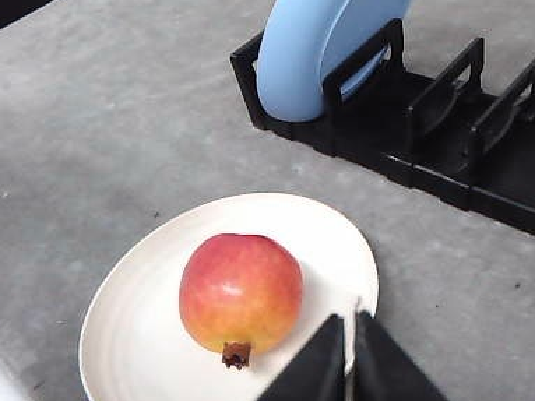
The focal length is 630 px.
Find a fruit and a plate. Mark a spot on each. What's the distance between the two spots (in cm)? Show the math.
Fruit: at (240, 291), depth ~ 38.4 cm
Plate: at (133, 331), depth ~ 43.7 cm
Difference in the image plane ~ 9.1 cm
Depth difference = 43.7 - 38.4 = 5.3 cm
Total distance = sqrt(difference in the image plane**2 + depth difference**2) = sqrt(9.1**2 + 5.3**2) = 10.5 cm
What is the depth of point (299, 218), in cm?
47.8
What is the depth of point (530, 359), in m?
0.38
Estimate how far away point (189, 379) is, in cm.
40.8
